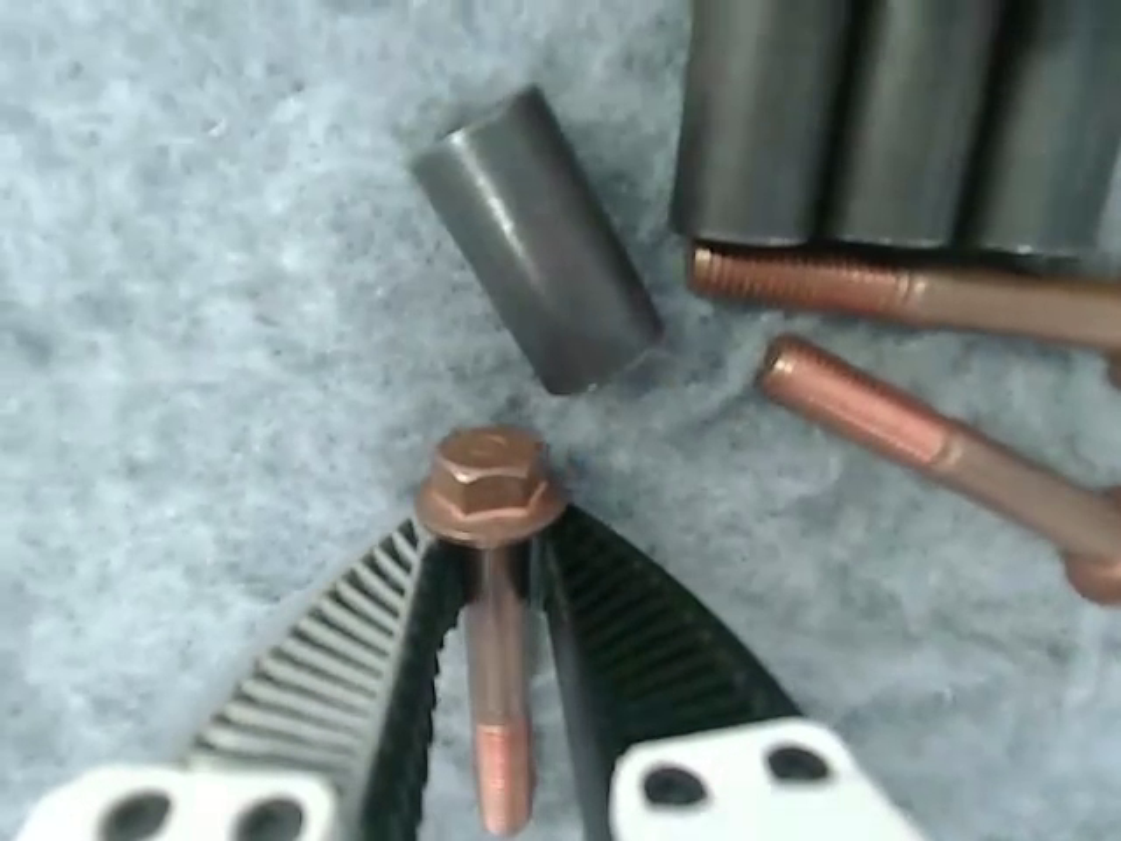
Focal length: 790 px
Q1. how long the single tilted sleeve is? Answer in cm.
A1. Estimated 3.4 centimeters.

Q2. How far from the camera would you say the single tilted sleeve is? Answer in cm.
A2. About 9.3 centimeters from the camera.

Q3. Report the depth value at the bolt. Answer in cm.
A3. Roughly 12.2 centimeters from the viewpoint.

